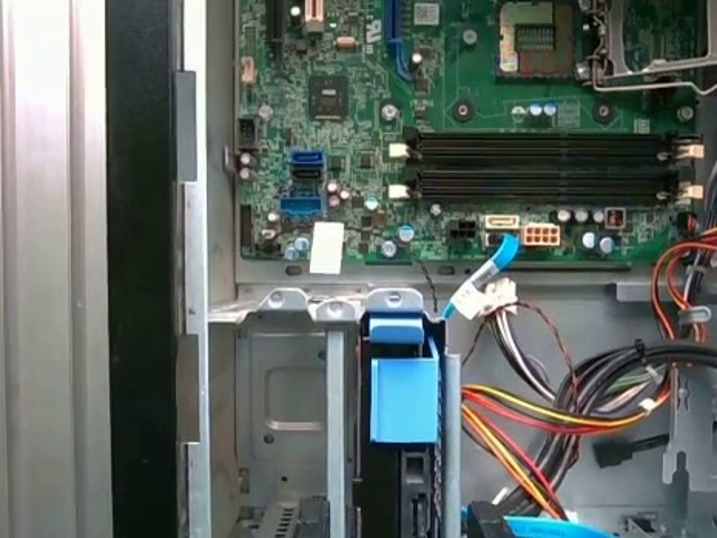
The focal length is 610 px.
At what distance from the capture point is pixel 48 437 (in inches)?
13.68

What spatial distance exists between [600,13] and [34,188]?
323mm

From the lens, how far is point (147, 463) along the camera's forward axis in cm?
17.0

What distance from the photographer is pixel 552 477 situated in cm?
27.2

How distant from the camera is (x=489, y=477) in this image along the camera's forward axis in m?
0.339

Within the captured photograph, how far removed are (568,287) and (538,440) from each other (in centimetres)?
8.6

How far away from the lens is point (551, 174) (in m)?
0.320

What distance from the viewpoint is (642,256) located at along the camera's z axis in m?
0.325

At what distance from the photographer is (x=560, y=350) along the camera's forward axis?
338mm

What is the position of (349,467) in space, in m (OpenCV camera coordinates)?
(-0.003, 0.064, 0.194)

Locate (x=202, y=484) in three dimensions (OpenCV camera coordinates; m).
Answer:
(-0.046, 0.064, 0.177)

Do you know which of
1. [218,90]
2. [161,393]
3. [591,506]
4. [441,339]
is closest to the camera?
[161,393]

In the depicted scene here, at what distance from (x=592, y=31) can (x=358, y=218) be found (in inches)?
6.18

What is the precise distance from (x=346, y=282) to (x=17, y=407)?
20.5 centimetres

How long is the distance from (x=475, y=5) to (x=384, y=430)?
0.790 ft

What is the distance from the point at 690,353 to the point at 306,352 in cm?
19.2

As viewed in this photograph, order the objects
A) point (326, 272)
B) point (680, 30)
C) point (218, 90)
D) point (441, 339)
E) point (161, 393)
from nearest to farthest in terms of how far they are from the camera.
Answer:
point (161, 393)
point (441, 339)
point (326, 272)
point (218, 90)
point (680, 30)

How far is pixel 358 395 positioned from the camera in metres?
0.192

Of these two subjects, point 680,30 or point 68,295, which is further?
point 68,295

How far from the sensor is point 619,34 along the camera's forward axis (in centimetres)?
31.9

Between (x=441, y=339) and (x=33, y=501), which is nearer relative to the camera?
(x=441, y=339)

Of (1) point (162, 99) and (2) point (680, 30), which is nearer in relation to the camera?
(1) point (162, 99)

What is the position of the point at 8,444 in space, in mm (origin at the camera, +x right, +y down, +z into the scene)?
(-203, 102, 348)
